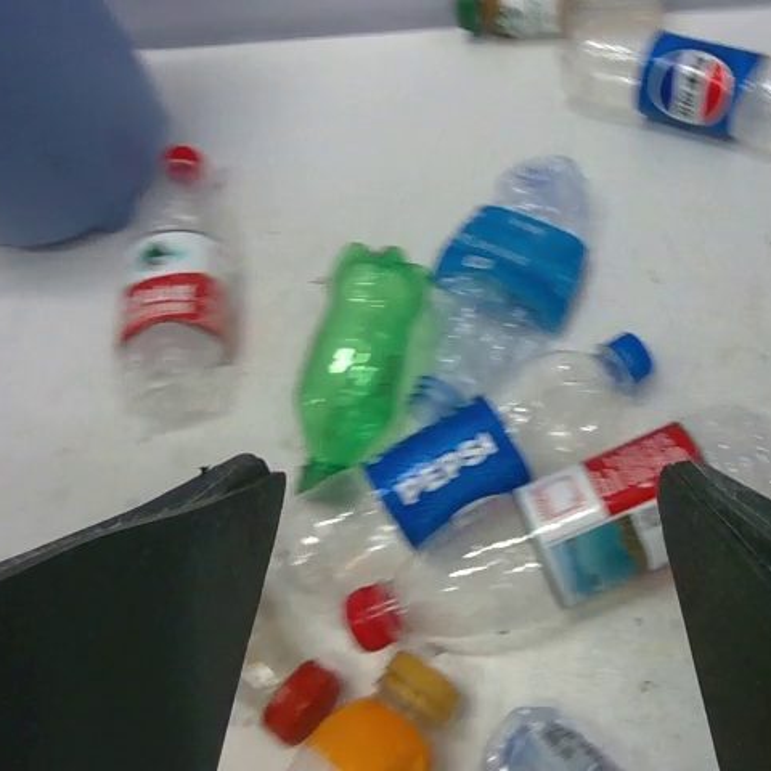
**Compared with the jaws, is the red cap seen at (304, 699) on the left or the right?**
With respect to the fingers, the red cap seen at (304, 699) is located on the left.

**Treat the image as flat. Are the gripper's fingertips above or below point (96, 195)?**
The gripper's fingertips appear below point (96, 195) in the image.

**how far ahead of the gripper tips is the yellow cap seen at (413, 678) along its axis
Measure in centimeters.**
In the gripper's forward direction, the gap from the tips to the yellow cap seen at (413, 678) measures 2.3 cm.

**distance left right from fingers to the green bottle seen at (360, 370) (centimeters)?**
The sideways correction needed to align the end effector with the green bottle seen at (360, 370) is 6.8 cm left.

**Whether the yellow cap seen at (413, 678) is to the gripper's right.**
no

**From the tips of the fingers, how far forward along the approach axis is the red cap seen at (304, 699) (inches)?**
Depth-wise, along the approach, the red cap seen at (304, 699) lies in front of the fingers by 0.7 in.

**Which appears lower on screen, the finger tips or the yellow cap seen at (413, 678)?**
In the photo, the yellow cap seen at (413, 678) appears lower than the finger tips.

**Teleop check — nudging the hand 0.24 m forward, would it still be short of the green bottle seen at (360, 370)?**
no

